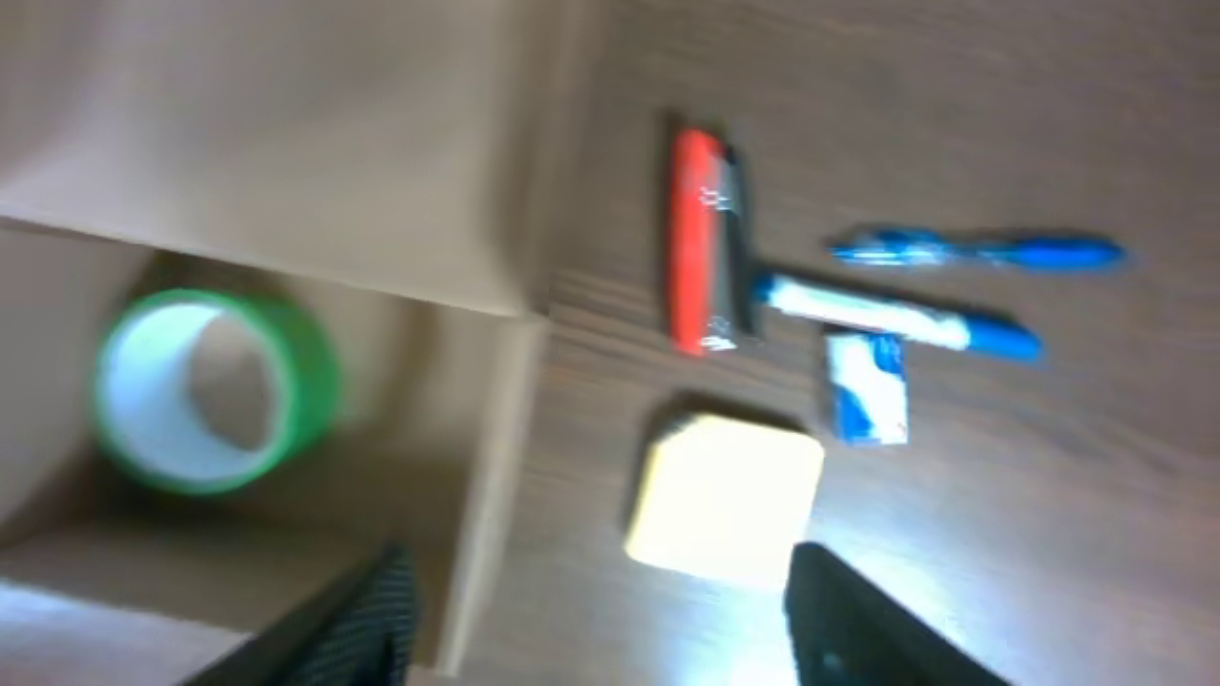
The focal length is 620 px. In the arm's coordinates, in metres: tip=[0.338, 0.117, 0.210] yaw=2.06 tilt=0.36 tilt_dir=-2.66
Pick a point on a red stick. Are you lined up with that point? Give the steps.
Red stick: pixel (700, 241)
Spot straight below the gripper: (604, 379)
Offset right in the image ≈ 0.043 m
Offset up in the image ≈ 0.069 m
Image right, in the arm's axes = (cos(yaw), sin(yaw)) = (cos(2.06), sin(2.06)) = (-0.470, 0.883)
Image up, in the arm's axes = (-sin(yaw), cos(yaw)) = (-0.883, -0.470)
Move = offset right × image right + offset up × image up = 0.043 × (-0.470, 0.883) + 0.069 × (-0.883, -0.470) = (-0.081, 0.006) m
New position = tip + move = (0.338, 0.117) + (-0.081, 0.006) = (0.257, 0.123) m
Distance to move = √((-0.081)² + 0.006²) = 0.081 m
Lined up (within 0.02 m)? 0.081 ≥ 0.02, so no
